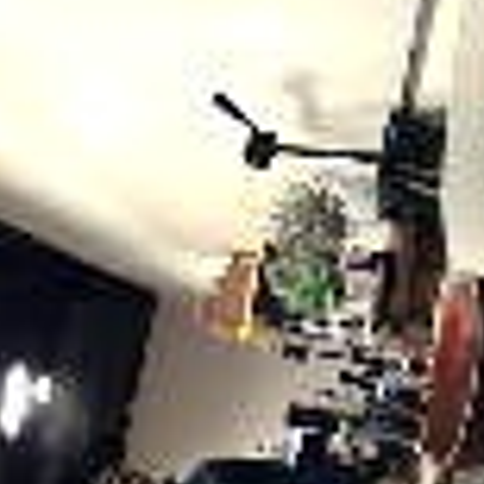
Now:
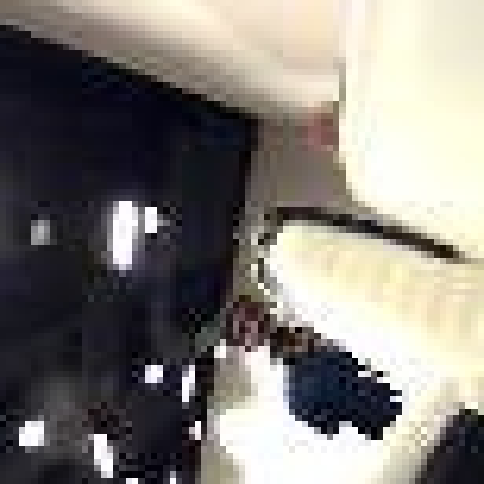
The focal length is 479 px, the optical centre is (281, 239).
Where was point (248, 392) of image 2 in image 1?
out of view
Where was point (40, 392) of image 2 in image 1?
out of view
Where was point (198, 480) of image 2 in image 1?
out of view
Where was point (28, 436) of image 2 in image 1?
out of view
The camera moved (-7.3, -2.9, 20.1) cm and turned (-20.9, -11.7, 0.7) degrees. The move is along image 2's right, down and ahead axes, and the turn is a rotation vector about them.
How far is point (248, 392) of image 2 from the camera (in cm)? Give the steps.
In image 1: out of view, so can't triangulate
Estimated depth: about 651.0 cm
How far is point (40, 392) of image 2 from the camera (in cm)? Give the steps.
In image 1: out of view, so can't triangulate
Estimated depth: about 392.8 cm
